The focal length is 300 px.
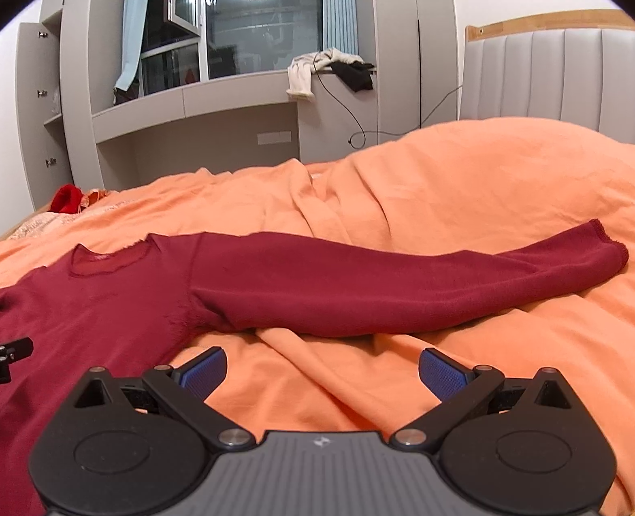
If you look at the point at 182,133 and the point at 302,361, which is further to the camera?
the point at 182,133

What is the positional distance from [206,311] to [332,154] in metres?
1.62

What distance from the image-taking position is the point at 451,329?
0.21m

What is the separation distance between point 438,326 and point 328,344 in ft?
0.28

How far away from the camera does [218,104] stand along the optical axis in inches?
61.56

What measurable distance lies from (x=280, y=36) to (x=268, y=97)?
105.8 centimetres

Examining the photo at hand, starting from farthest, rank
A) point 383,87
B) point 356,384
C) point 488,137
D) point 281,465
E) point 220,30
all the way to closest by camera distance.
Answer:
point 220,30 > point 383,87 > point 488,137 > point 356,384 > point 281,465

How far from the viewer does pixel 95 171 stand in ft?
5.32

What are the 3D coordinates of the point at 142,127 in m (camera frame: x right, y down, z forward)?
(-1.108, -0.845, 1.567)

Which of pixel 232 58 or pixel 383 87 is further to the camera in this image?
pixel 232 58

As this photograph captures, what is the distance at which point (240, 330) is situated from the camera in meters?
0.25

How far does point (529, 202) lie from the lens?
11.43 inches

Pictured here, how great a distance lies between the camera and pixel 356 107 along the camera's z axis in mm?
1607

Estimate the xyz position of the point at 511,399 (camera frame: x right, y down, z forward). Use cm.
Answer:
(6.1, 4.3, 7.3)

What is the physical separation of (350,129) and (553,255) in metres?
1.62

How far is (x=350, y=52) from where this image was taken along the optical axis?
5.880ft

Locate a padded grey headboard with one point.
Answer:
(562, 81)

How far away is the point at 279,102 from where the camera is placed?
1.59 metres
